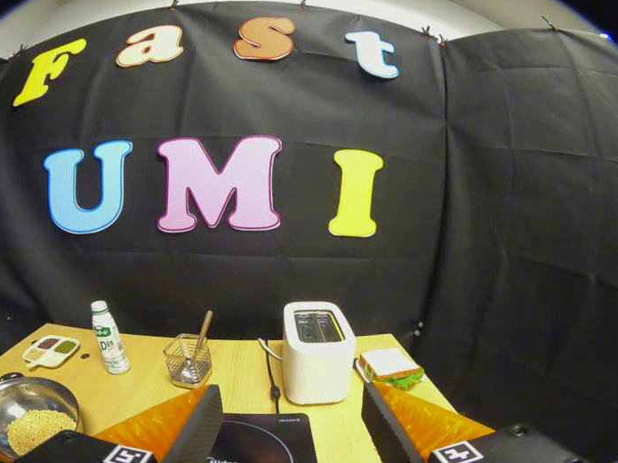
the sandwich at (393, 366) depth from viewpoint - 50.3 cm
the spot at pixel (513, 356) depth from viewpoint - 62.5 cm
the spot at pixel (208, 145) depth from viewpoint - 78.6 cm
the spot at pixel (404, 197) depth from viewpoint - 93.7 cm
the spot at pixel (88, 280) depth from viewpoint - 72.2 cm
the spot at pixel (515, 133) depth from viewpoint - 71.8 cm
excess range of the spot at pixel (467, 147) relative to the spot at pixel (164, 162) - 13.4 cm
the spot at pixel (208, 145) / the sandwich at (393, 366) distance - 82.0 cm
